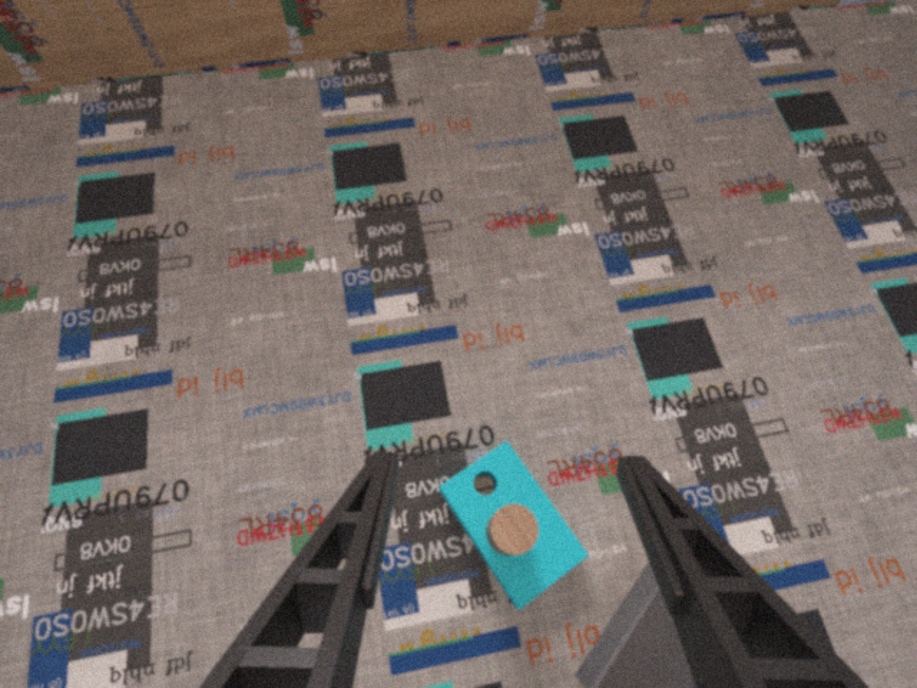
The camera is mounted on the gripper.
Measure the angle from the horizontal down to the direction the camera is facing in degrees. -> 68
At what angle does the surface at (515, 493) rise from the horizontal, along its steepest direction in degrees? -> 0
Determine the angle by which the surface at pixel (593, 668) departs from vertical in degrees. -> 1
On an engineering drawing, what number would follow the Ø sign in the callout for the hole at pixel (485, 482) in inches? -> 0.5
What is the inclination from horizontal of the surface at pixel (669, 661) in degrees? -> 0
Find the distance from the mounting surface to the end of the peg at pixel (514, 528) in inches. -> 1.1
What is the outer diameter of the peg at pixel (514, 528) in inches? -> 0.9
